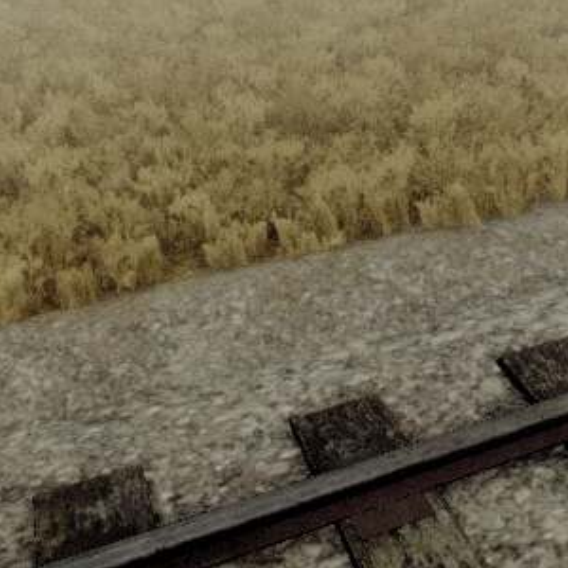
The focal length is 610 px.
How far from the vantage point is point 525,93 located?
25.2 feet

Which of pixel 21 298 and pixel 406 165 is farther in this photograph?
pixel 406 165

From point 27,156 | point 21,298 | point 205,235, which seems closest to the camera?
point 21,298

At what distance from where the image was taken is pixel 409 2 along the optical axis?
376 inches

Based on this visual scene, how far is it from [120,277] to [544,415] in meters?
3.13

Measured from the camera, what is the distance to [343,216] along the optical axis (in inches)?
201

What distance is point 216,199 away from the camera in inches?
215

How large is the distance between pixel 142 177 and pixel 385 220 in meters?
2.37

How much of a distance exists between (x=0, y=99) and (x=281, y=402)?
5.48 m

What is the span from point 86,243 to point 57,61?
3945mm

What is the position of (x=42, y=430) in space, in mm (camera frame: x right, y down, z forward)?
(-1259, 750, 3191)

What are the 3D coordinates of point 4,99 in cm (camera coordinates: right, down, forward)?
(-333, -222, 700)

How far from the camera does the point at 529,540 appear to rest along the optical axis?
2681 millimetres

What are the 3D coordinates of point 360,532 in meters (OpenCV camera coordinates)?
(0.32, 1.03, 2.63)

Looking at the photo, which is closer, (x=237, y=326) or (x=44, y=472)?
(x=44, y=472)

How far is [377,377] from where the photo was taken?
11.0 feet

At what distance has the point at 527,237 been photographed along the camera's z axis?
4587 mm

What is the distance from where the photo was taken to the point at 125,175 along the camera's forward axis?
578cm

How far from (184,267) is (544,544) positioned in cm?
328

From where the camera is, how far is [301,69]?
744 cm

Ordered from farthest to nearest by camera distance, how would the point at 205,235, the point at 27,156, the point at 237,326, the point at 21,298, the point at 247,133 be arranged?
the point at 247,133
the point at 27,156
the point at 205,235
the point at 21,298
the point at 237,326

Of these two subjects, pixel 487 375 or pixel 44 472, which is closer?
pixel 44 472

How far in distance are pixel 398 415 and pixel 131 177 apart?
3.97 meters
